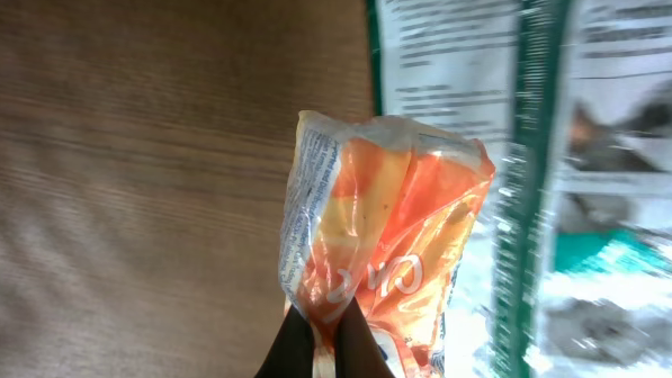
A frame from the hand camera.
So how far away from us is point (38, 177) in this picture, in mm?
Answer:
approx. 179 millimeters
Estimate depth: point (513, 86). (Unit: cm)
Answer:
approx. 15.3 centimeters
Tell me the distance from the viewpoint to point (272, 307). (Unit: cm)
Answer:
approx. 19.6 centimeters
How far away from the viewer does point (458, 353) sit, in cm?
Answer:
approx. 19.0 centimeters
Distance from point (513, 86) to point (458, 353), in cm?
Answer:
approx. 13.5 centimeters
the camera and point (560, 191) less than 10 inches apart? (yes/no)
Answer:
yes
